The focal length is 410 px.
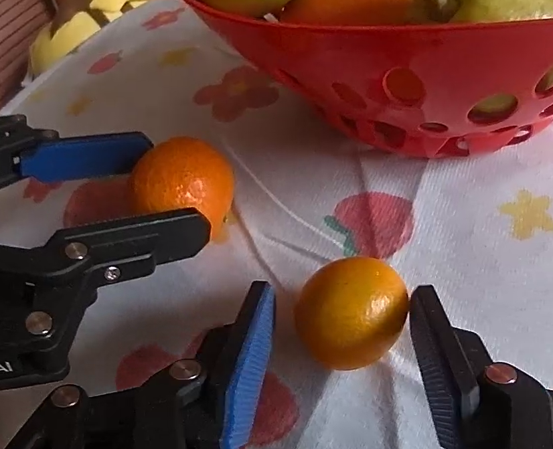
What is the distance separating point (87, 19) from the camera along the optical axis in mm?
526

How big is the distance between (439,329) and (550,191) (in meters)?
0.10

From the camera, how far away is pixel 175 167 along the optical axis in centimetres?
14.2

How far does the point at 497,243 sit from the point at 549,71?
74 mm

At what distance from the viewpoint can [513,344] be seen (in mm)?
115

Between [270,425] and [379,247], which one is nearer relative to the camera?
[270,425]

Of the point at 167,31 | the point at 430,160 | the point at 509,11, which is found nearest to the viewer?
the point at 509,11

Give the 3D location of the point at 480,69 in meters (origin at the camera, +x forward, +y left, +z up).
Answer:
(0.083, -0.047, 0.036)

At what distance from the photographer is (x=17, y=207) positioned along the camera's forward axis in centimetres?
21.8

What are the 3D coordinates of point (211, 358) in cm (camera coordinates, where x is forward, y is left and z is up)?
(9.2, 1.6, -3.1)

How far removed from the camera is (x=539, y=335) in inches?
4.48

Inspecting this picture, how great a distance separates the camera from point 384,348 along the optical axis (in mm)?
112

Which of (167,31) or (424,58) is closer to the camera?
(424,58)

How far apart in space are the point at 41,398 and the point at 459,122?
190 mm

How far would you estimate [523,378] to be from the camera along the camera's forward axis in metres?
0.07

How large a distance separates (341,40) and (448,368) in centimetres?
7.7

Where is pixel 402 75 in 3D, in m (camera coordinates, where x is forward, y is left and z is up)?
(0.095, -0.031, 0.037)

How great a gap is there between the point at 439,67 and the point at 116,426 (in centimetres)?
10.6

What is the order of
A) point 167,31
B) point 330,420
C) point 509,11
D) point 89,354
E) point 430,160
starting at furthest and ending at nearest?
point 167,31 → point 430,160 → point 89,354 → point 330,420 → point 509,11

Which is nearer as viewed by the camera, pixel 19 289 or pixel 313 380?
pixel 19 289

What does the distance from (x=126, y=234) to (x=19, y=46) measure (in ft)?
2.67

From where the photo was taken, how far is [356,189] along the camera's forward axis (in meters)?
0.17

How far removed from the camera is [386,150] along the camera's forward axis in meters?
0.17
